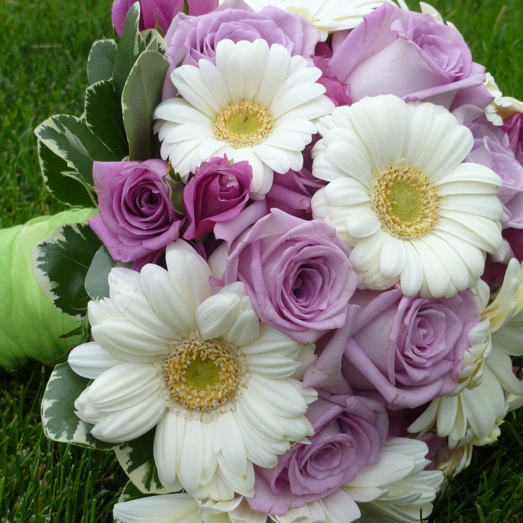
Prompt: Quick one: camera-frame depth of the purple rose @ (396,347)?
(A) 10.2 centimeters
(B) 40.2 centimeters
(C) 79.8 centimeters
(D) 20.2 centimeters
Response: B

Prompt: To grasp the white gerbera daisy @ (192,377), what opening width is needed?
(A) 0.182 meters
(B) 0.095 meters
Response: B

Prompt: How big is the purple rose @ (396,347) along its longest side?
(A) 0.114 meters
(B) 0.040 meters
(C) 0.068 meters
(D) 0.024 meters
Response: C

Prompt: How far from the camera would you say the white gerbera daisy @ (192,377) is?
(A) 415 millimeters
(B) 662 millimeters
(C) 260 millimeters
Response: A

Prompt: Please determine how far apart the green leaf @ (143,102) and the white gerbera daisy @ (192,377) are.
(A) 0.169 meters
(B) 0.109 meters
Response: B

